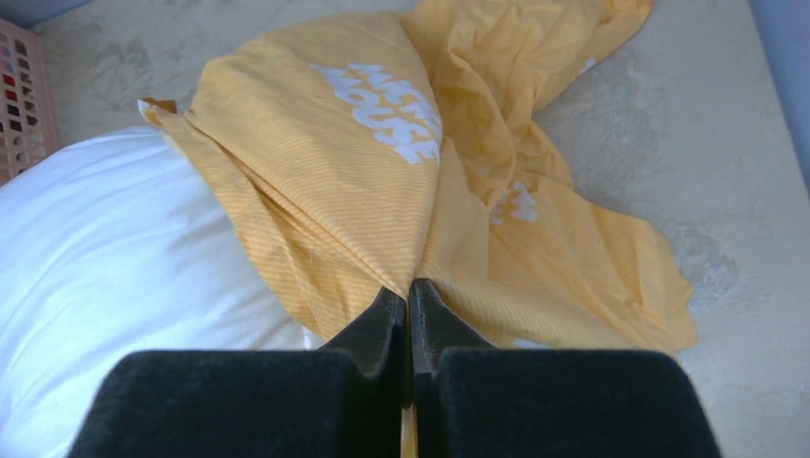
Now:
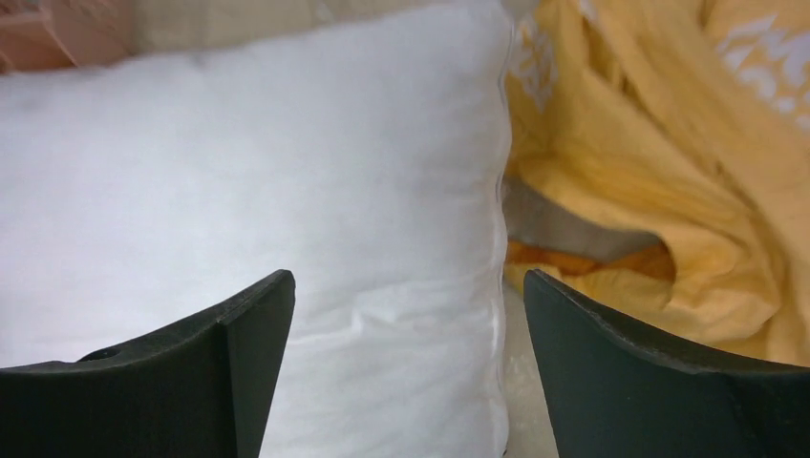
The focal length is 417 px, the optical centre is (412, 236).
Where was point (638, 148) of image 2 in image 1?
[466, 171]
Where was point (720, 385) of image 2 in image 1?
on the gripper
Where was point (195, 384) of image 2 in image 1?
on the gripper
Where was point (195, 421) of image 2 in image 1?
on the gripper
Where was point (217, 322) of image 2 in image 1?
on the gripper
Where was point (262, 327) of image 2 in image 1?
on the gripper
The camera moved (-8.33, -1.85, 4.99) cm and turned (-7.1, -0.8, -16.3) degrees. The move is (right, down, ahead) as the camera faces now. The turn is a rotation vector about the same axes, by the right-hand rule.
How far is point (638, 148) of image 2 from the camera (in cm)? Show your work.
Same point in image 1: (466, 171)
Lens distortion: small
Corrected for the turn = (466, 171) rotated by (7.1, 0.8, 16.3) degrees = (497, 137)
Shift in x = 497 - 638 = -141 px
Pixels from centre = 497 - 412 = 85 px
Depth = (focal length · move right - pixels from centre · move ahead) / shift = (417 · (-8.33) - 85 · 4.99) / (-141) = (-3473.61 - 424.15) / (-141) = -3897.76 / (-141) = 27.6 cm
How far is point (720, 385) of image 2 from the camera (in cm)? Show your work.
Same point in image 1: it moves with the camera, so can't triangulate
Depth ≈ 5.5 cm
